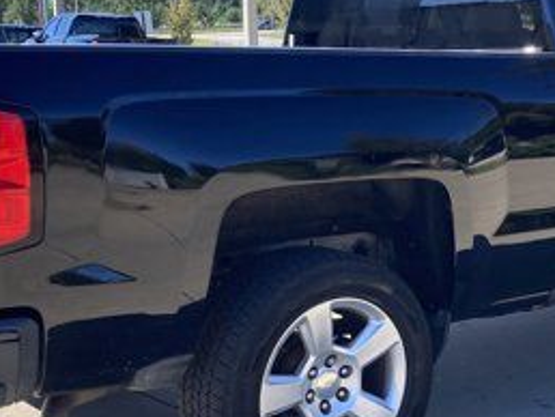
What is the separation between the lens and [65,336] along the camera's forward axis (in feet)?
10.1

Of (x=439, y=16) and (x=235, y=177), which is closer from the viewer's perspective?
(x=235, y=177)

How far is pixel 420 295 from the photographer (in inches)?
159

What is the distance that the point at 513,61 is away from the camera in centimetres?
390

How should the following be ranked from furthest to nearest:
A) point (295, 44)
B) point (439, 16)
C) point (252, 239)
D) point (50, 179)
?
point (295, 44) > point (439, 16) > point (252, 239) > point (50, 179)

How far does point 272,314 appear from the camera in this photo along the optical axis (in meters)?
3.31

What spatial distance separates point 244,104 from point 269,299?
600 mm

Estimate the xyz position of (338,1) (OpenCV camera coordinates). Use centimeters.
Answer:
(30, -101, 529)

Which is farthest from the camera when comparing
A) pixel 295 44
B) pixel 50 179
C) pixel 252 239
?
pixel 295 44

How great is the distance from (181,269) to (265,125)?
50 centimetres

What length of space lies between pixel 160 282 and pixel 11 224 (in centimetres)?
47

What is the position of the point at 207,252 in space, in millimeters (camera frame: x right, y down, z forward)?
(-207, 134, 3276)

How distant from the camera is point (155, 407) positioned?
15.4 ft

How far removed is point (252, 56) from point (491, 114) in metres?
0.99

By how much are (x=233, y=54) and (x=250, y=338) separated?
85 cm

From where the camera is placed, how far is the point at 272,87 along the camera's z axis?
330cm

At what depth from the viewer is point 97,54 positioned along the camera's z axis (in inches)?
120

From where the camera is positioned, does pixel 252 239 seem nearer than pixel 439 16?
Yes

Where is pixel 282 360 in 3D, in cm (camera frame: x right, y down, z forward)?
(2, 50, 356)

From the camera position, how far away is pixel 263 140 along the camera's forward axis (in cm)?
327

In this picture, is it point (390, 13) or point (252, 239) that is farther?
point (390, 13)

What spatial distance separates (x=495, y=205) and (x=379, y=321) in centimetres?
64

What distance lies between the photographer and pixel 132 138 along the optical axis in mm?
3055
